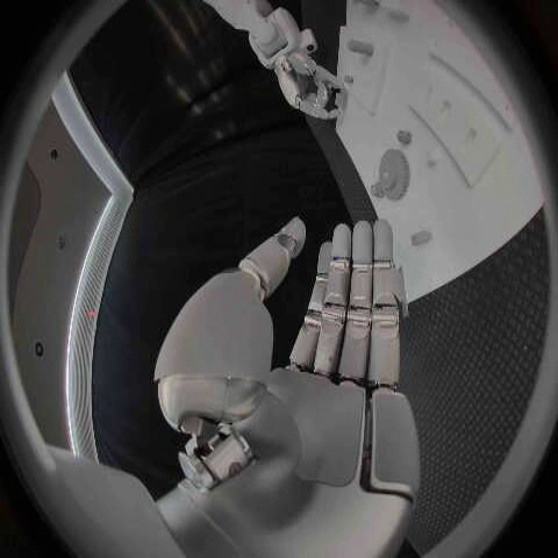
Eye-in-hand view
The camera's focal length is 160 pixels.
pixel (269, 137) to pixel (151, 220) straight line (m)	1.104
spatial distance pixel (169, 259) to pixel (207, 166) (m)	0.694
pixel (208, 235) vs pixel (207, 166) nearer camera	pixel (208, 235)
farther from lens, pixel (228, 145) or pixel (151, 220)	pixel (228, 145)
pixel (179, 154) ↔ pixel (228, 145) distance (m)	0.463
